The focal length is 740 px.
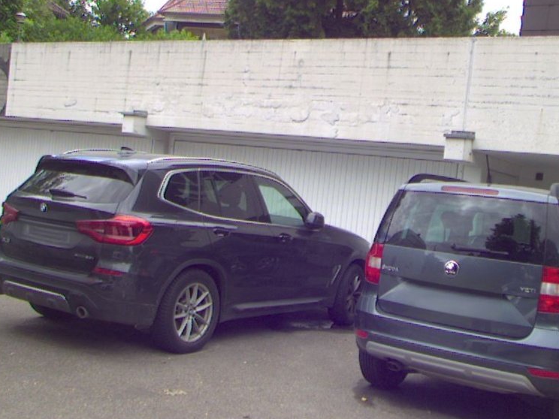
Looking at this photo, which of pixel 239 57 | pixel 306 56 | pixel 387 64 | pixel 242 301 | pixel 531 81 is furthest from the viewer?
pixel 239 57

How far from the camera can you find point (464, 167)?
31.6 ft

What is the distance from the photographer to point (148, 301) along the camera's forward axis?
19.4 ft

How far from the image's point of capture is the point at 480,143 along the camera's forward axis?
888cm

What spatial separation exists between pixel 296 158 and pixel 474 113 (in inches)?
118

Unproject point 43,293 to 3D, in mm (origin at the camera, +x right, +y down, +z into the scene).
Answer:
(-1881, 653, 6004)

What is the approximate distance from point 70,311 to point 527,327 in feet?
11.2

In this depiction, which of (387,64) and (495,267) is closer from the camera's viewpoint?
(495,267)

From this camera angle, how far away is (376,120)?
31.7 feet

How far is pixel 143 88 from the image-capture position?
11925 millimetres

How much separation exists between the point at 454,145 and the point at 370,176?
178 centimetres

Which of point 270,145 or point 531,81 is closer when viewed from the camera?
point 531,81

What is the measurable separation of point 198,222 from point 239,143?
5.27 meters

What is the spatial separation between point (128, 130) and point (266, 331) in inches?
199

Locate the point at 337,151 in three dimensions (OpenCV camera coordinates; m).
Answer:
(0.85, -0.80, 10.62)

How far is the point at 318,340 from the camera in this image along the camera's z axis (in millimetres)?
7590

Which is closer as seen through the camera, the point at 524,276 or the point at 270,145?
the point at 524,276

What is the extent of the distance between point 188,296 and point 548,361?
301 centimetres

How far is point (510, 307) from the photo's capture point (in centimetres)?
474

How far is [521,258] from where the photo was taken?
4755mm

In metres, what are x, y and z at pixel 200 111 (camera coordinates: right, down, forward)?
(-1.17, -1.42, 11.26)

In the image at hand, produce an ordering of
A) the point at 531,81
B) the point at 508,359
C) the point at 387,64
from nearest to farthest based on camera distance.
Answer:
the point at 508,359 → the point at 531,81 → the point at 387,64

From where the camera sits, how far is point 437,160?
9816 millimetres
